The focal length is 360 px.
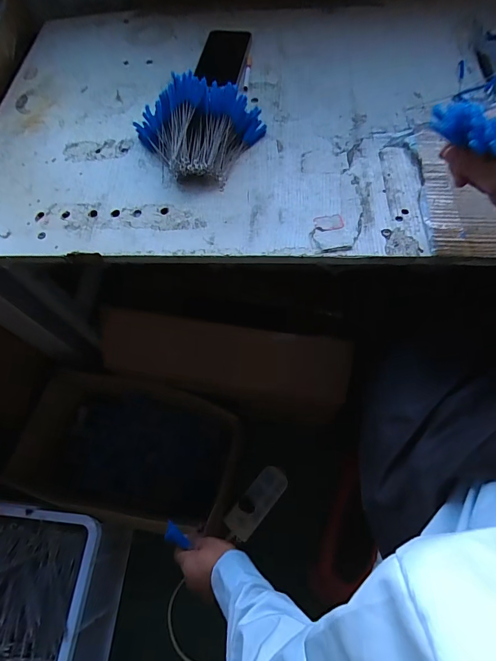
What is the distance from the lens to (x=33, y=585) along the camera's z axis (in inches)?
26.43

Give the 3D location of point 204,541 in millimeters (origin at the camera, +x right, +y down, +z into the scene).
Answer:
(-66, 323, 553)

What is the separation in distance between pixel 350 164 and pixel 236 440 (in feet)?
2.167

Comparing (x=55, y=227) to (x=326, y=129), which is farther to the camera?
(x=326, y=129)

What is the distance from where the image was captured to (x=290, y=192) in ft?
1.594

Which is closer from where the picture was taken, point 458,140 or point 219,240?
point 458,140

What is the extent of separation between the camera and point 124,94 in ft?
1.967

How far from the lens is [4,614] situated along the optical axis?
634 mm

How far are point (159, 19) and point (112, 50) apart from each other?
122 mm

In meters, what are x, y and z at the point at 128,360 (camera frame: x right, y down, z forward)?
(-0.258, 0.064, 0.778)

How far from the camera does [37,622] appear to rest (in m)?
0.641

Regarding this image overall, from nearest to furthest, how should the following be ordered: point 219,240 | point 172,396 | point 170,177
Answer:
1. point 219,240
2. point 170,177
3. point 172,396

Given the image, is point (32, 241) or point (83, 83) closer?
point (32, 241)

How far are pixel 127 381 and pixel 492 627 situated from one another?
78.6 cm

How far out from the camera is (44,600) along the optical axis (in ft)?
2.178

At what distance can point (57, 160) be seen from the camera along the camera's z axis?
0.548 metres

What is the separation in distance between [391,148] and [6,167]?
1.884 feet

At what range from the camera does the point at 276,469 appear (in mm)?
901

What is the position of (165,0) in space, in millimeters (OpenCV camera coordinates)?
(-163, -656, 718)

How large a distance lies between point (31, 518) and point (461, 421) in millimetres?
797

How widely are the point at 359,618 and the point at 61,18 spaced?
1.151 meters

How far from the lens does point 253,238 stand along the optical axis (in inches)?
17.92

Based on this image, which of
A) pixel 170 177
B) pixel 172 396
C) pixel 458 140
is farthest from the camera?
pixel 172 396
